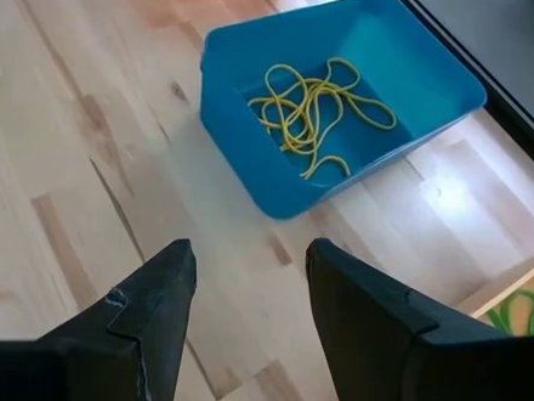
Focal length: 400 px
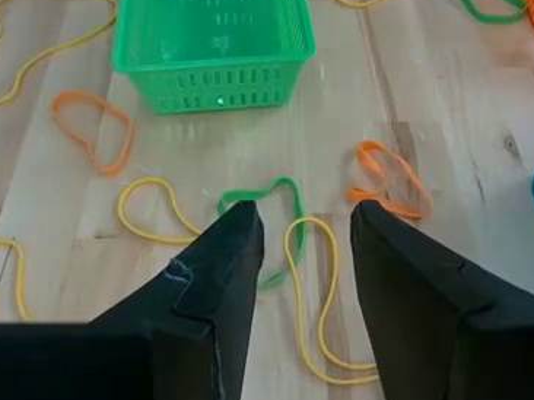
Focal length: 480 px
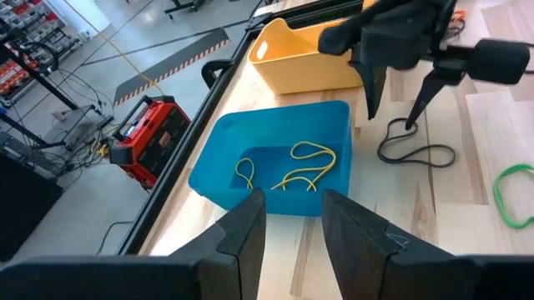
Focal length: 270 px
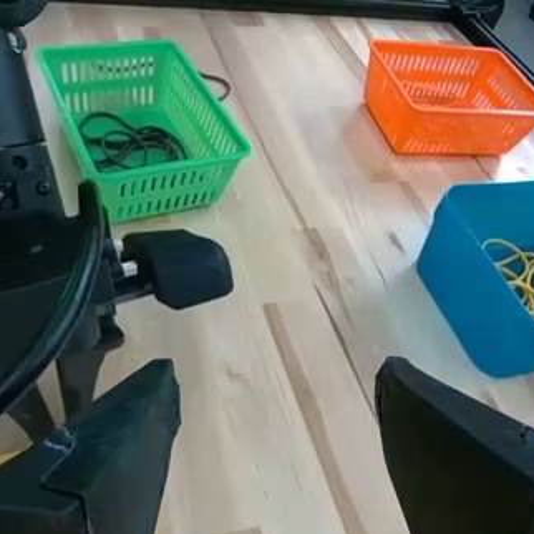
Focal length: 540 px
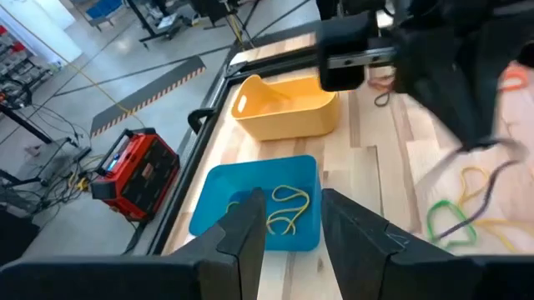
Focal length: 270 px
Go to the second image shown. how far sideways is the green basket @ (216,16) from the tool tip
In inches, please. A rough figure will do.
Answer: 2 in to the left or so.
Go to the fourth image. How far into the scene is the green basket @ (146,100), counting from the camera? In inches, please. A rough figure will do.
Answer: 18 in, roughly.
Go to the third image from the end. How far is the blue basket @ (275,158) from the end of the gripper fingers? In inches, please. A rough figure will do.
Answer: 11 in in a straight line.
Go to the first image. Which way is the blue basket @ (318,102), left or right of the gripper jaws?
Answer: My answer: right.
